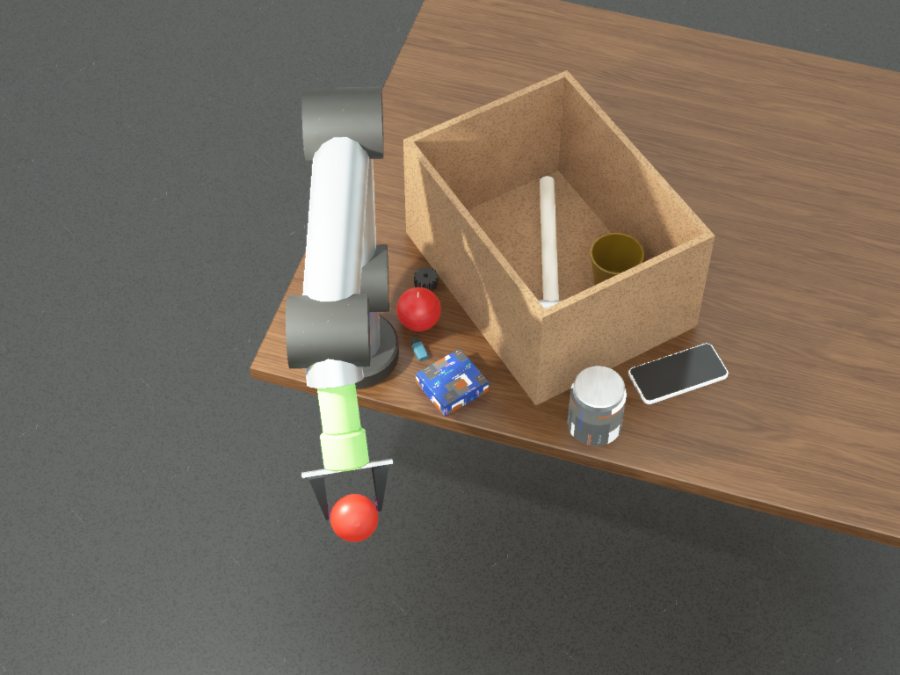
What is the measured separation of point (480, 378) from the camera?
2525mm

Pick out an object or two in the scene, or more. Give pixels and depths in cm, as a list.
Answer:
- cup (614, 256): 265.5 cm
- jar (597, 405): 240.3 cm

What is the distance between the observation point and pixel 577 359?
8.187 ft

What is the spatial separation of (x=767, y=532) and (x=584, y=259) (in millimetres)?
759

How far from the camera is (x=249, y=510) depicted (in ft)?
10.363

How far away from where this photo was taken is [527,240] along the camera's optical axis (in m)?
2.721

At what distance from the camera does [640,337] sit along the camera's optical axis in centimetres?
254.7

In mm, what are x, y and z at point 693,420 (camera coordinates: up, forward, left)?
(-126, 2513, -369)

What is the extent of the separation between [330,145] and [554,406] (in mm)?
554

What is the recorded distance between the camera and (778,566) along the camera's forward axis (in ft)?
10.130

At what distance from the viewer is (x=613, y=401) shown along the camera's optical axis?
240.8 cm

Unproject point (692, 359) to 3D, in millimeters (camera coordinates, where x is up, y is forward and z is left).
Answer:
(-33, 2572, -374)

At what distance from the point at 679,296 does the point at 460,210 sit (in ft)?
1.181

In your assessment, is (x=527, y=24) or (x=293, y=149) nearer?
(x=527, y=24)

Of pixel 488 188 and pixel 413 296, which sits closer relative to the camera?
pixel 413 296

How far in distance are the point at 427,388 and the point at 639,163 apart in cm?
47.1

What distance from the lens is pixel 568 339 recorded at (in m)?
2.436

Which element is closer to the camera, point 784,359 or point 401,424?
point 784,359
